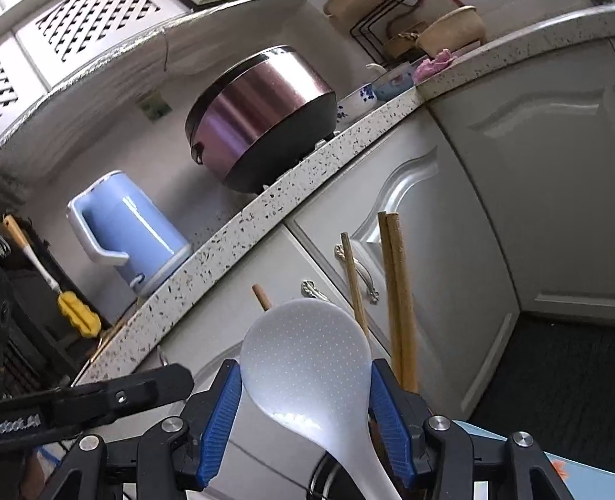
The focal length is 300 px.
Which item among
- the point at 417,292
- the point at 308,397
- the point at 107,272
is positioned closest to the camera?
the point at 308,397

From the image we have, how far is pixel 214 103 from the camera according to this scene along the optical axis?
0.446 m

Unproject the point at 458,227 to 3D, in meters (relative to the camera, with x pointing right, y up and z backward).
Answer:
(0.320, 0.055, -0.572)

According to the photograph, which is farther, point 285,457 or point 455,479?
point 285,457

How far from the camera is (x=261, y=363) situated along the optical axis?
11.2cm

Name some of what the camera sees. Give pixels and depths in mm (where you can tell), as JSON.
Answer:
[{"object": "white rice paddle", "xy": [307, 363], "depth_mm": 110}, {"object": "knife rack", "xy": [34, 278]}]

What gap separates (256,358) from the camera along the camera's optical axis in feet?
0.371

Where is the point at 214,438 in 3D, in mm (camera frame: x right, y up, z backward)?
(-27, -54, -70)

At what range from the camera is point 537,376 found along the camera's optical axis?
1.844 feet

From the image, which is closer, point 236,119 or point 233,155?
point 236,119

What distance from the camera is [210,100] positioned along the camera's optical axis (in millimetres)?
447

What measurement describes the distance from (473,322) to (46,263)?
1.057m

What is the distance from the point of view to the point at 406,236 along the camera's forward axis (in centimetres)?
48.9

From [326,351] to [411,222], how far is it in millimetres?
434

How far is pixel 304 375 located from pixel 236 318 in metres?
0.254

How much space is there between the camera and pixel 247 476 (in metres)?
0.324

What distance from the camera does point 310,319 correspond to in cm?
11.8

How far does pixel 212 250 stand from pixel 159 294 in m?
0.077
